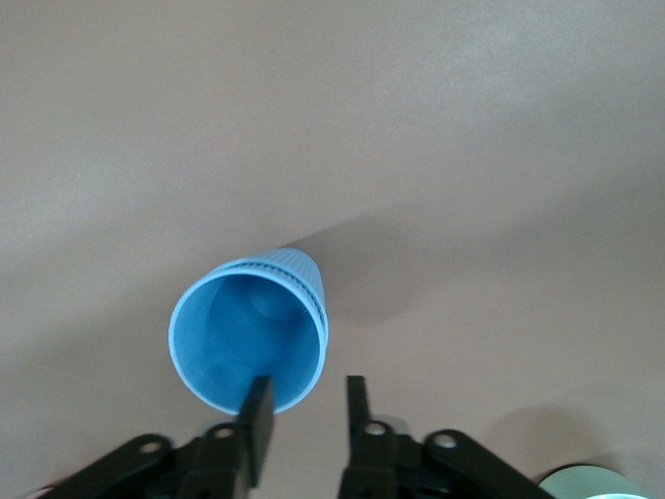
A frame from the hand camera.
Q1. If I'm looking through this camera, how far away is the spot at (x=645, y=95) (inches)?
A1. approx. 10.9in

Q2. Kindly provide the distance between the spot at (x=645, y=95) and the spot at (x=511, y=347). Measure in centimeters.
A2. approx. 20.5cm

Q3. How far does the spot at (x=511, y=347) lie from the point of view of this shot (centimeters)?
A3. approx. 32.0cm

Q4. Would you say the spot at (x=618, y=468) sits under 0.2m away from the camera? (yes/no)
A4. no

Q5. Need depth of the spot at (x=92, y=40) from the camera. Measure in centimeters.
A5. approx. 28.7cm

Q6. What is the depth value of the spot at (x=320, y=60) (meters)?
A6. approx. 0.284m

